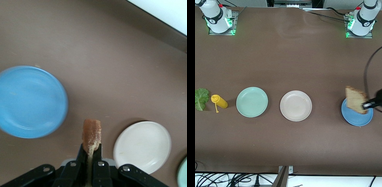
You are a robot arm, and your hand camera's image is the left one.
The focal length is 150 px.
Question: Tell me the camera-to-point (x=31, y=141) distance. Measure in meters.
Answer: 0.455 metres from the camera.

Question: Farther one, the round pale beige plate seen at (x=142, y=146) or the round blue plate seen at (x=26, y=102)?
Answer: The round pale beige plate is the farther one.

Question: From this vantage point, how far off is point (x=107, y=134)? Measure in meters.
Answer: It's roughly 0.487 metres from the lens.

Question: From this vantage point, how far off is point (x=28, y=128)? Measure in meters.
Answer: I'd estimate 0.435 metres.

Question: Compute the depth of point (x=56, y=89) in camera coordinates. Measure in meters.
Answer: Somewhere near 0.427 metres.

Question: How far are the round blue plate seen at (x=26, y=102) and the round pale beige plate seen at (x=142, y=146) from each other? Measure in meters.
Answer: That's roughly 0.398 metres.

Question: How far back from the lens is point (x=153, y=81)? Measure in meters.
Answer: It's 0.481 metres away.

